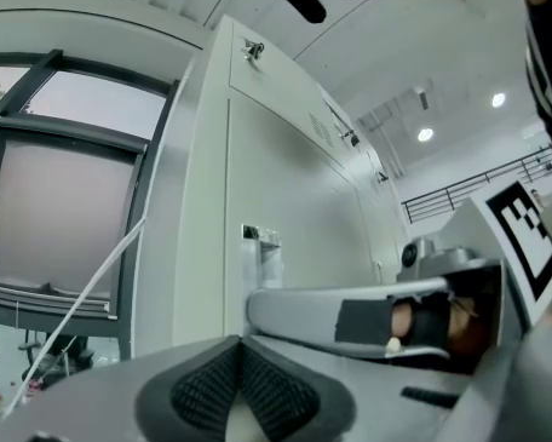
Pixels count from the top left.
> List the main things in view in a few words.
Cabinet, window, gripper, square marker, railing, ceiling lights
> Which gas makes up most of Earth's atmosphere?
Nitrogen makes up most of Earth's atmosphere.
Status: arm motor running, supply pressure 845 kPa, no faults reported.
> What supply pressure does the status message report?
The reported supply pressure is 845 kPa.
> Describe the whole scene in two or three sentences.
A wide-angle view looks up at a tall, pale cabinet standing beside a dark-framed window in a bright indoor space. Gripper parts fill the bottom of the view, and a black-and-white square marker is at the right. A white ceiling with lights and a dark railing are in the background.
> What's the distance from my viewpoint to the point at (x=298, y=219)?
0.185 metres
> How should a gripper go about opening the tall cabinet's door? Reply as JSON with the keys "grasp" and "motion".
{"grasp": "take hold of the handle on the door front", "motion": "release any catch, then pull gently and let the door swing on its hinges"}
